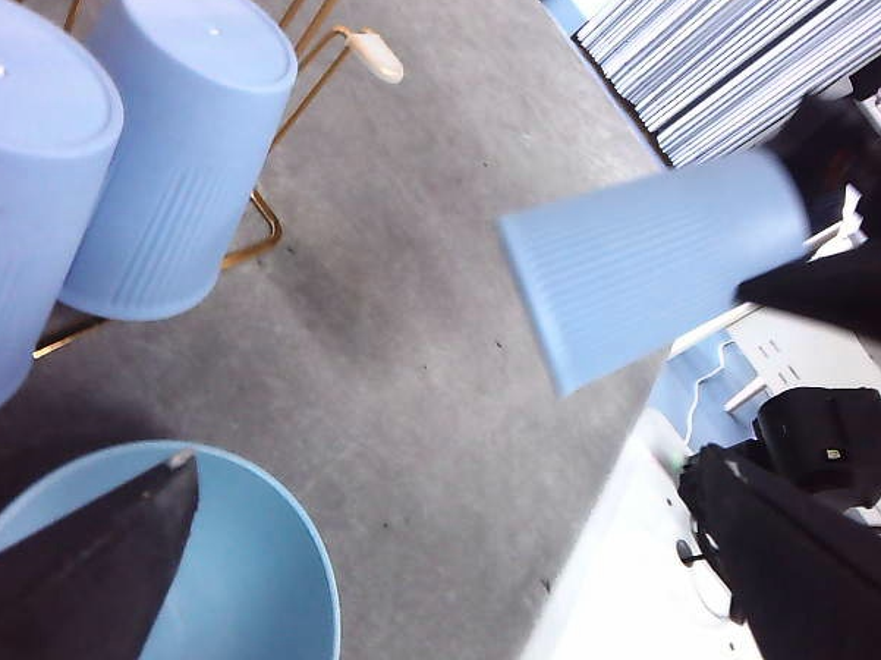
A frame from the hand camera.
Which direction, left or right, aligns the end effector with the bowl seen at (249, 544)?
Left.
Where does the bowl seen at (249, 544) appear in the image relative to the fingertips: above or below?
In the image, the bowl seen at (249, 544) is below the fingertips.
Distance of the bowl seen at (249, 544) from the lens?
Estimated at 0.257 metres.
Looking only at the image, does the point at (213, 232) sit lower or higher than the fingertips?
The point at (213, 232) is higher in the image.
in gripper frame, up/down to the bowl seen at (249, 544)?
Should be 0.104 metres down.
